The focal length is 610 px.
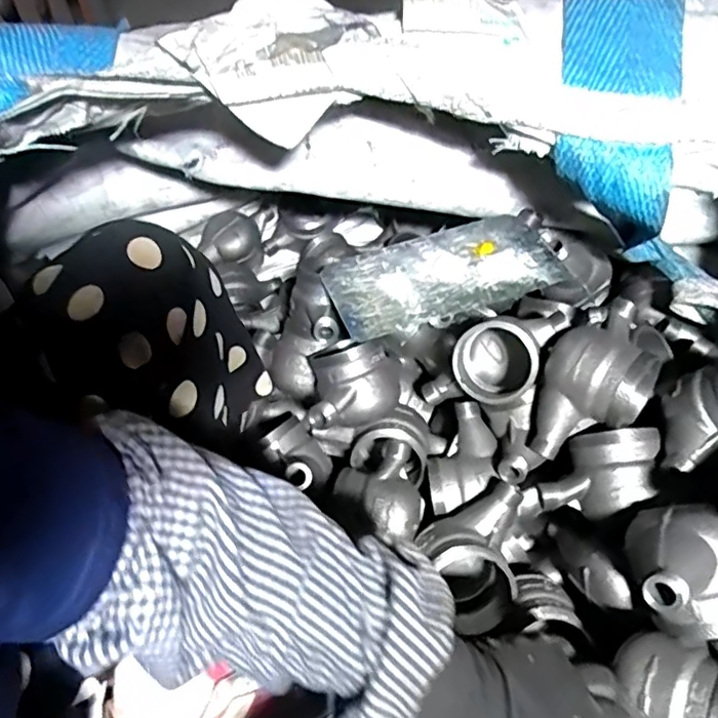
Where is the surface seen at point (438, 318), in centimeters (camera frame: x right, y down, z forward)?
(7.8, -4.1, 59.8)

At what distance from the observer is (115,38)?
53.3cm

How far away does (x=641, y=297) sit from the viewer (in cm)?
72.1

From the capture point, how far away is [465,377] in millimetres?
604

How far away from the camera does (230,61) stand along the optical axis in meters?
0.450

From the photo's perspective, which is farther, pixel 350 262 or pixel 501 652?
pixel 350 262

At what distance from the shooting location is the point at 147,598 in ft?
0.858

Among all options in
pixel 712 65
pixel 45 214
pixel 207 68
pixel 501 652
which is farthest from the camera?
pixel 45 214

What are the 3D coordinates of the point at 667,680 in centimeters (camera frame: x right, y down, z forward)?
(21.2, 22.1, 44.3)

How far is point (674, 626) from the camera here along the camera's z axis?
46.7 centimetres

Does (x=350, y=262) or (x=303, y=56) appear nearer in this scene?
(x=303, y=56)

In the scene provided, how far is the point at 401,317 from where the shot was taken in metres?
0.590

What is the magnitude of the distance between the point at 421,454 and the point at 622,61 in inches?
15.79

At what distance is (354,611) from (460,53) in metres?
0.428

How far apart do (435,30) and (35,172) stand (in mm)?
449

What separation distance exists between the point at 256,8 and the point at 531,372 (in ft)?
1.317

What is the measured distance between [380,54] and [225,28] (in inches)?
5.06

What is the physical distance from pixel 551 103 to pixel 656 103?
0.273ft

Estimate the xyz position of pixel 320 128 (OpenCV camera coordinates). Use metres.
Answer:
(-0.040, -0.242, 0.622)

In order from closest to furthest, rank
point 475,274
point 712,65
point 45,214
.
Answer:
point 712,65 → point 475,274 → point 45,214

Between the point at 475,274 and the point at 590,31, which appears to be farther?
the point at 475,274

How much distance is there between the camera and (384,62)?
498 millimetres

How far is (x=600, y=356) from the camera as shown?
1.789 ft
